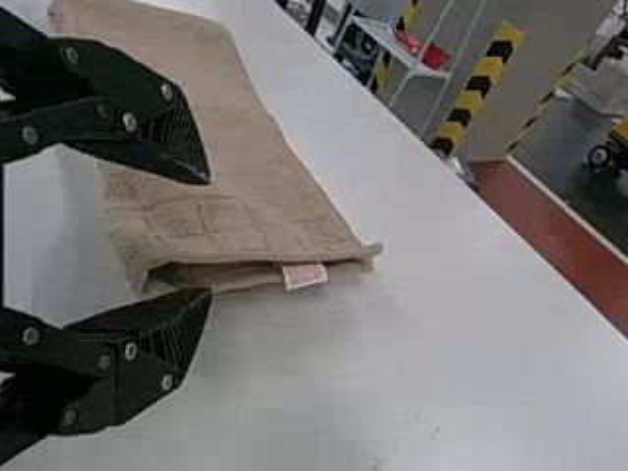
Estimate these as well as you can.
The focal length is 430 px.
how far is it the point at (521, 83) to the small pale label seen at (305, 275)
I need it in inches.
Approximately 97.5 in.
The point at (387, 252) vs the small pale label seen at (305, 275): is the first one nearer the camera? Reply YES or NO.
NO.
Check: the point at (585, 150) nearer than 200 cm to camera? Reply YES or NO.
NO.
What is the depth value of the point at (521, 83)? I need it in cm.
Close to 227.8 cm.
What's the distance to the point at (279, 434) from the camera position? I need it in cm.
22.8 cm from the camera.
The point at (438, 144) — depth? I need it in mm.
Looks like 2358 mm.
